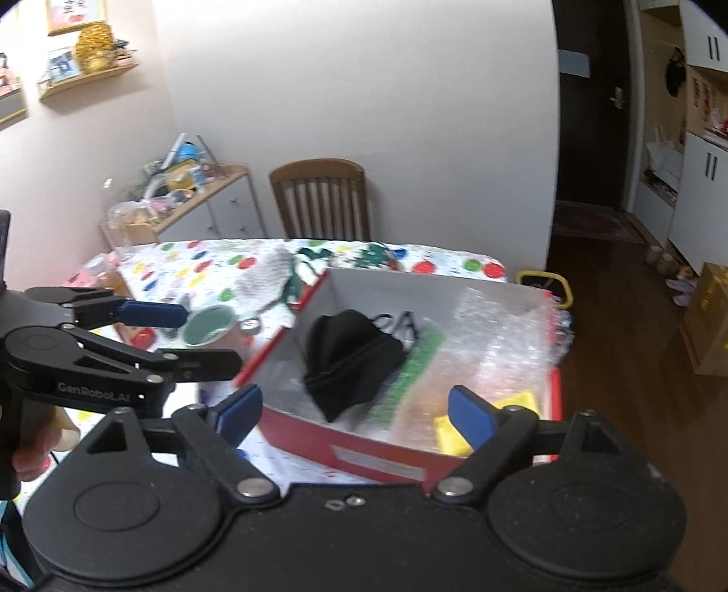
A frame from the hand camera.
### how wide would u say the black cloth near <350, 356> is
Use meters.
The true width of the black cloth near <350, 356> is 0.092 m.

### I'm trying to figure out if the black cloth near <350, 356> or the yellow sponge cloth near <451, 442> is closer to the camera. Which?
Comparing the black cloth near <350, 356> with the yellow sponge cloth near <451, 442>, the nearer to the camera is the yellow sponge cloth.

